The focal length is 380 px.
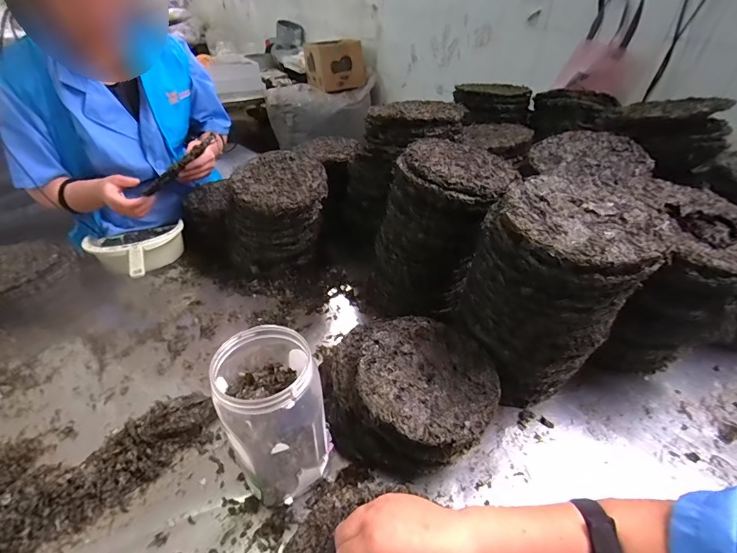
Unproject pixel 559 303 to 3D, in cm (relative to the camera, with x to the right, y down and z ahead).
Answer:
(23.1, 3.2, 46.0)

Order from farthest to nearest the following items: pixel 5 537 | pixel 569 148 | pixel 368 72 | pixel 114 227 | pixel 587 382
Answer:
1. pixel 368 72
2. pixel 114 227
3. pixel 569 148
4. pixel 587 382
5. pixel 5 537

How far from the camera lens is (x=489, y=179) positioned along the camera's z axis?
0.614 m

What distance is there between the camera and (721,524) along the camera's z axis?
0.933ft

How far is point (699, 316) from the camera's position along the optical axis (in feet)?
1.719

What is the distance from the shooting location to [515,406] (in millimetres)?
612

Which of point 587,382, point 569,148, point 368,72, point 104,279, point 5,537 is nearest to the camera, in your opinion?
point 5,537

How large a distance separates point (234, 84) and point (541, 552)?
2605mm

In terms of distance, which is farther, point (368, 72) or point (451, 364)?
point (368, 72)

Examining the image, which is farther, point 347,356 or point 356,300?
point 356,300

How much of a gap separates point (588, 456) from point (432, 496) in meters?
0.245

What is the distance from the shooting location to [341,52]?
191.2 cm

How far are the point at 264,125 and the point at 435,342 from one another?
2.472 m

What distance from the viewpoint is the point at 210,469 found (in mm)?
536

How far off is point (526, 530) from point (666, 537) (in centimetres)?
10.8

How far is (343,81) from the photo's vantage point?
1.971 metres

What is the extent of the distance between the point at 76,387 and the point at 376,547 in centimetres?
59.9

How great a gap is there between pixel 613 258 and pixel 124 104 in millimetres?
1032

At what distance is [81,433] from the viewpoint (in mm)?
579

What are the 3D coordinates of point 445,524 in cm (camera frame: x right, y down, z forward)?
(6.8, 22.1, 33.7)

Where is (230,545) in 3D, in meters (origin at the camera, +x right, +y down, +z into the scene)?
(-0.168, 0.329, 0.465)

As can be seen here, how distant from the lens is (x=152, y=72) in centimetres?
88.9
